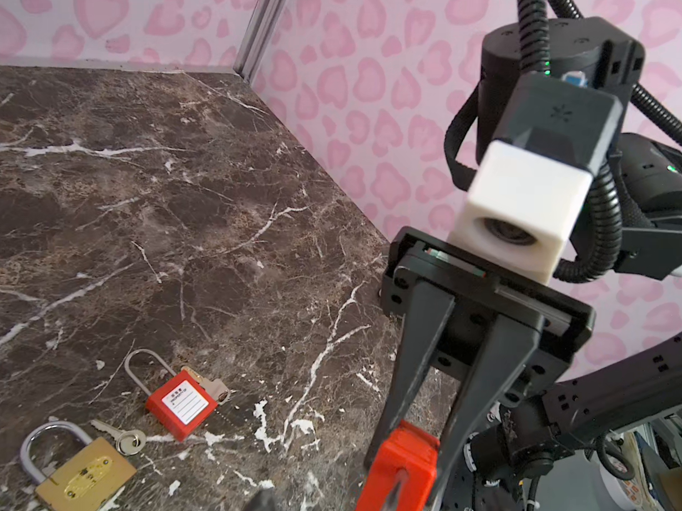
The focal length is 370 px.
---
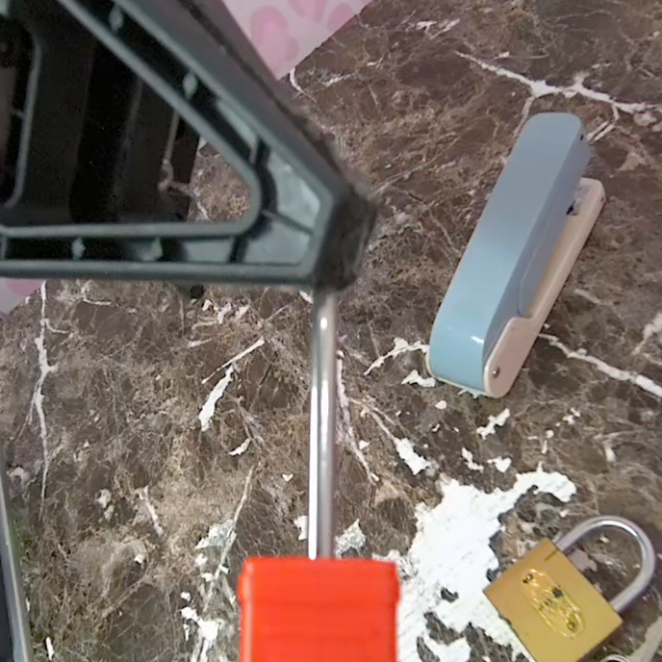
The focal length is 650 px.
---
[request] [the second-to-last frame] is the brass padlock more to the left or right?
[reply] left
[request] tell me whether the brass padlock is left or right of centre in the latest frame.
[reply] right
